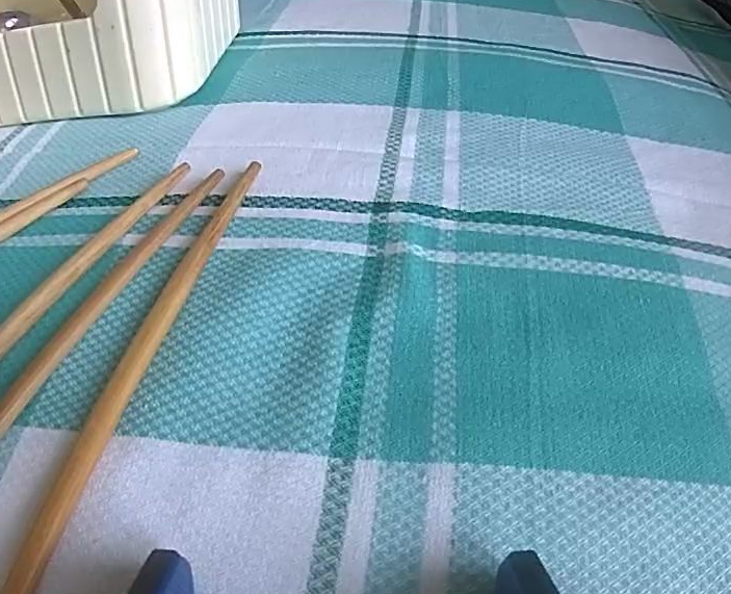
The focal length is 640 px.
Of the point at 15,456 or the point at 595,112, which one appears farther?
the point at 595,112

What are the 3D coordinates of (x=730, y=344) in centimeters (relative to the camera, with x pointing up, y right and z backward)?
(-1.1, 10.9, -16.9)

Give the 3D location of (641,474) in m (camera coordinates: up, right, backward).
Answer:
(-0.040, 0.065, -0.136)

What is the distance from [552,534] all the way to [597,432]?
1.24 inches

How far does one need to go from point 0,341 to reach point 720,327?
0.210 m

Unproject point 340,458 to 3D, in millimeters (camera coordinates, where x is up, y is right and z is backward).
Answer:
(-36, -6, -139)

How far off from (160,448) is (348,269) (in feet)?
0.254

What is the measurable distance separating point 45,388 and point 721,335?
0.632 feet

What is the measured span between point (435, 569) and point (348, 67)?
0.247 m

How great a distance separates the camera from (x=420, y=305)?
0.577 feet

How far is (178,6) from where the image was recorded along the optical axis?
24.5 centimetres

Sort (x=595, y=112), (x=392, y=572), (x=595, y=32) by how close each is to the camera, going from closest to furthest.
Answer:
(x=392, y=572) < (x=595, y=112) < (x=595, y=32)

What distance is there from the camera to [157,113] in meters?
0.267

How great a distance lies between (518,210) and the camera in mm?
212

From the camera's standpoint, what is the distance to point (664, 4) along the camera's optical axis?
0.469m

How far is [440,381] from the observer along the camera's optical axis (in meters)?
0.157

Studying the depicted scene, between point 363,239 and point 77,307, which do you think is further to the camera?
point 363,239

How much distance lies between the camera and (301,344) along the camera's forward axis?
16.5 cm

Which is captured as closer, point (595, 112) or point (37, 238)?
point (37, 238)

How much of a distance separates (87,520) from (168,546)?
2.0 centimetres

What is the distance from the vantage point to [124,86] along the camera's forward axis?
0.255m

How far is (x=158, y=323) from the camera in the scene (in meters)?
0.163

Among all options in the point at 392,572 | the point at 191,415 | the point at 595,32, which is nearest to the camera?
the point at 392,572
